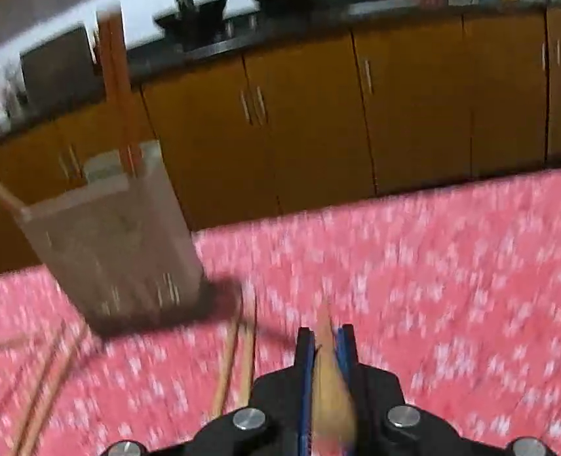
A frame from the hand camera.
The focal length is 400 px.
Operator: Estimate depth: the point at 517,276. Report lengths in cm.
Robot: 30.0
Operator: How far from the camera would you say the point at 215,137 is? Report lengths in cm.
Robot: 145.4
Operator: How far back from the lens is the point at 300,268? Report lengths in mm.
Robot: 383
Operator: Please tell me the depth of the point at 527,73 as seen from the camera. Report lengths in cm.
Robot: 130.8
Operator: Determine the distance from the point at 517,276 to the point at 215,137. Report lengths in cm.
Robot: 129.0
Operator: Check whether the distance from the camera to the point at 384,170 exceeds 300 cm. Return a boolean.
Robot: False
